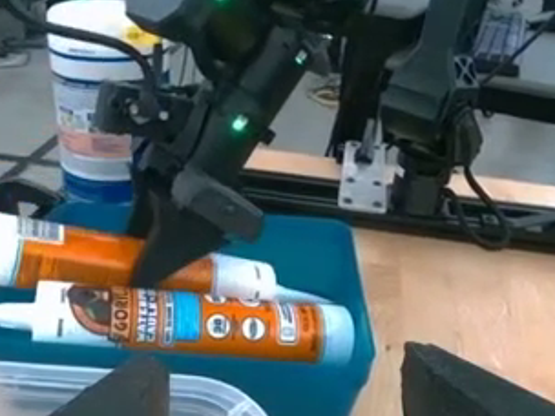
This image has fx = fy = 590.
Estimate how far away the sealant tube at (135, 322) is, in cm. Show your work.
Real size ≈ 3.9 cm
Edges: (134, 349), (138, 289)
Size in the image = √((138 − 134)² + (349 − 289)²) = 60 px
Depth = focal length × real size / size in the image = 590 × 3.9 / 60 = 38.4 cm
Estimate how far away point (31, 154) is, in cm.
279.5
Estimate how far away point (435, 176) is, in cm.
61.0
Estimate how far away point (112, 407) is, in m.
0.079
